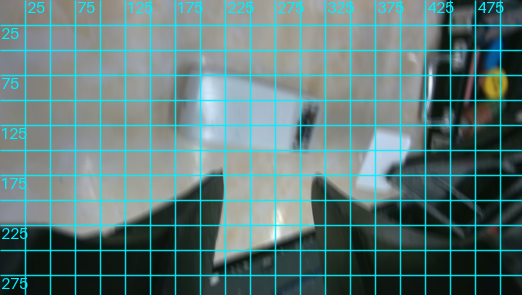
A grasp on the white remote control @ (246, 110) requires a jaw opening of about 5 centimetres.
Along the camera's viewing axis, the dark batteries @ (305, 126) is 25 centimetres out.
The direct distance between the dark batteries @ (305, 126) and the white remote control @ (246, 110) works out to 7 centimetres.
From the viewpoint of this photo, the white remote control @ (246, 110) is 20 centimetres away.
